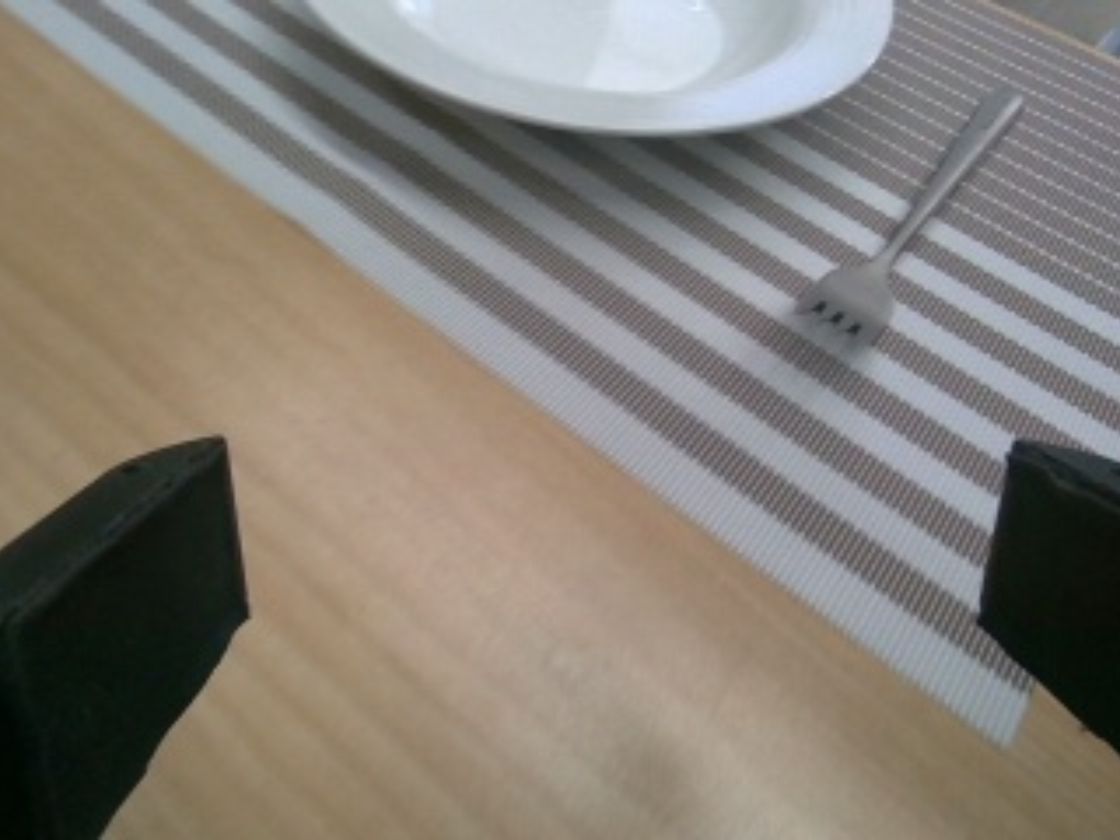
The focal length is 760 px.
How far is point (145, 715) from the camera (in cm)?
7.0
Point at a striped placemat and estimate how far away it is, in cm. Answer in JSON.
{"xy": [600, 257], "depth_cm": 23.0}
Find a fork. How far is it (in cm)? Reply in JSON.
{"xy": [848, 299], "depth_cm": 21.7}
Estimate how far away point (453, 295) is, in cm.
21.7
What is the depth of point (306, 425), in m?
0.19
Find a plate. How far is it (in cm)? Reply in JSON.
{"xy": [586, 64], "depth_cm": 27.5}
